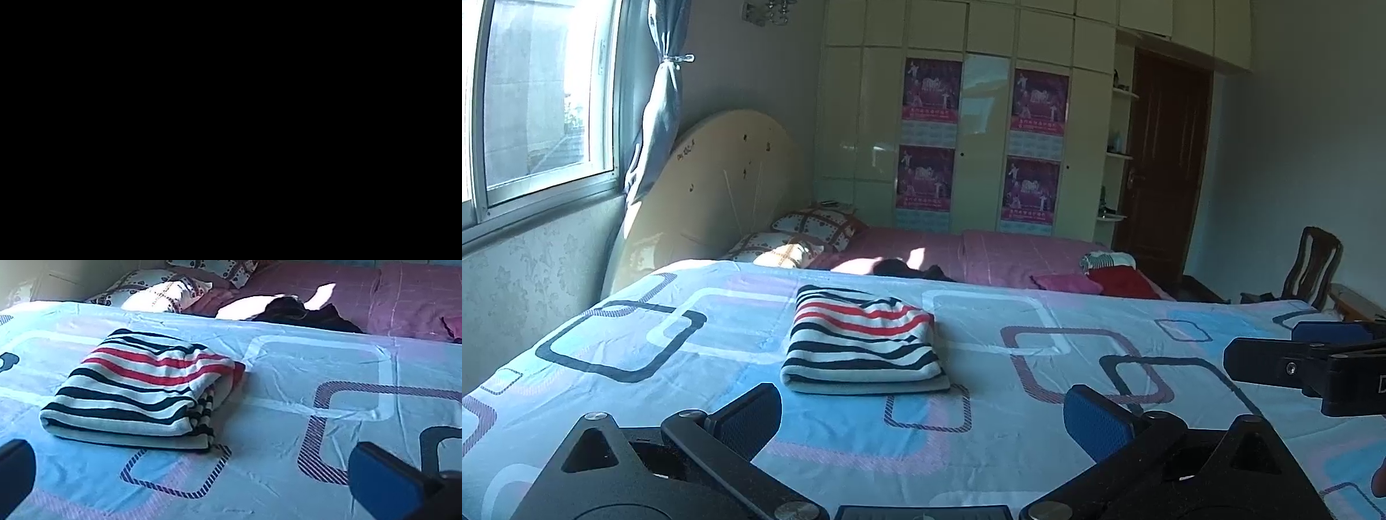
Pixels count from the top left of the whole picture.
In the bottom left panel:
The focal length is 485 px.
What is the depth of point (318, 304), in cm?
191.0
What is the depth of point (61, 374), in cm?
78.3
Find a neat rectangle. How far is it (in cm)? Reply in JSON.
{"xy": [145, 391], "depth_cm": 63.2}
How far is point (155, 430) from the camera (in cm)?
56.1
